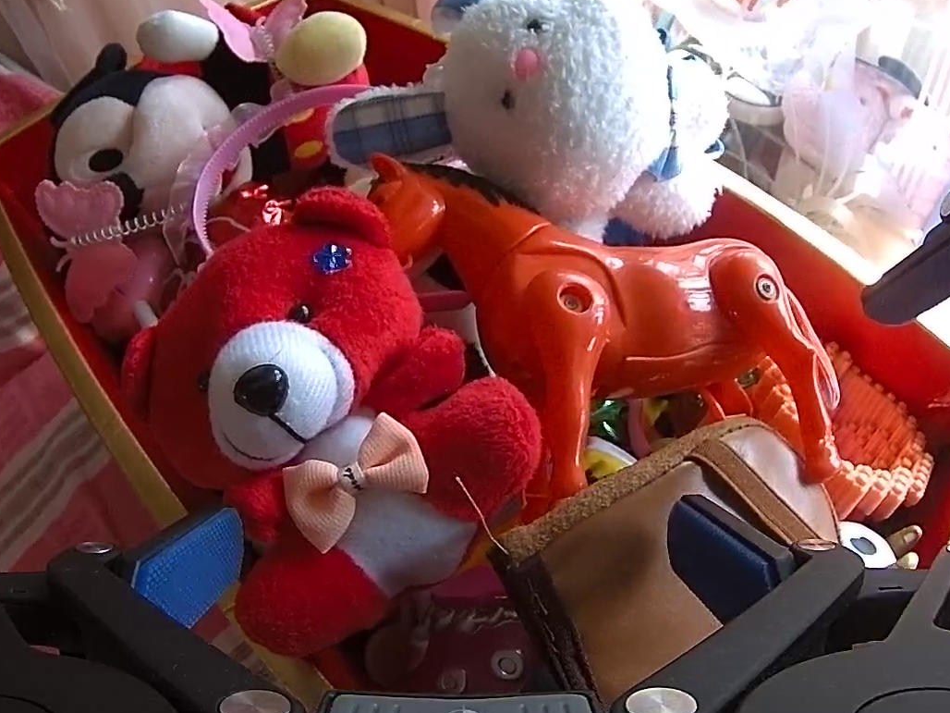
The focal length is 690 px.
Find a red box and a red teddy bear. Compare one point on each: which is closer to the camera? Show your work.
Red box: pixel (10, 213), depth ≈ 29.2 cm
Red teddy bear: pixel (329, 379), depth ≈ 15.2 cm
Compare the depths: 15.2 < 29.2
Closer: red teddy bear
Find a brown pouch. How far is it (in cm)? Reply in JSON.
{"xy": [625, 564], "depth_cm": 15.0}
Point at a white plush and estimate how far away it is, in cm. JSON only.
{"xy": [569, 102], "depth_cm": 20.2}
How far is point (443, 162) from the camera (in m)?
0.235
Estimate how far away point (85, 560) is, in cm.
8.7
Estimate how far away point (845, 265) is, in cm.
25.7
